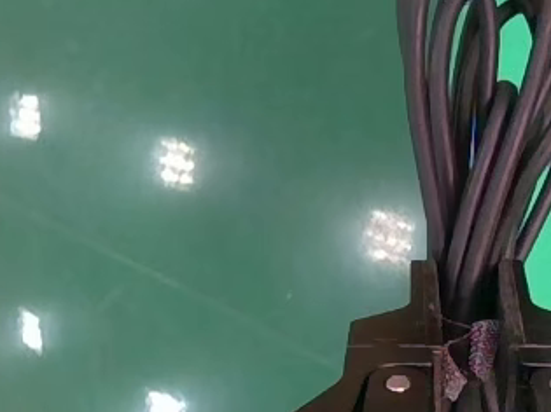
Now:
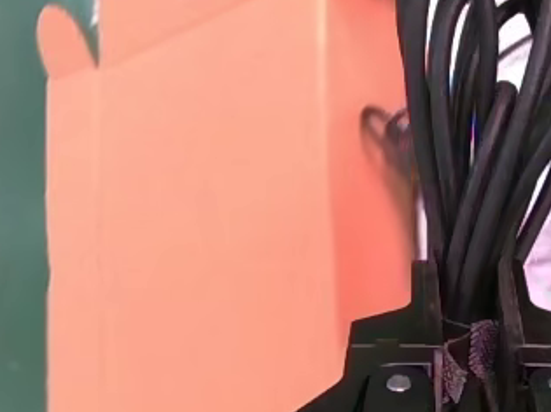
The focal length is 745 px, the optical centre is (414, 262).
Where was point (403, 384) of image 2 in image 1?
on the gripper
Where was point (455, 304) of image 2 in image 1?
on the gripper
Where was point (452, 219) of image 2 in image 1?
on the gripper
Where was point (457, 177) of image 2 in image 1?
on the gripper
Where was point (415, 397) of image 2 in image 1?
on the gripper
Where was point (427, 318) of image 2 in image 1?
on the gripper
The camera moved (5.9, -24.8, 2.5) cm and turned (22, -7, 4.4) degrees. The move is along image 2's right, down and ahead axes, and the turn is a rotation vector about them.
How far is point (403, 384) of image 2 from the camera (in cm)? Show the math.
Match in image 1: it moves with the camera, so can't triangulate
Estimated depth ≈ 11.7 cm
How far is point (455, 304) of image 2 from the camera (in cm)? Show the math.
Match in image 1: it moves with the camera, so can't triangulate
Estimated depth ≈ 15.3 cm
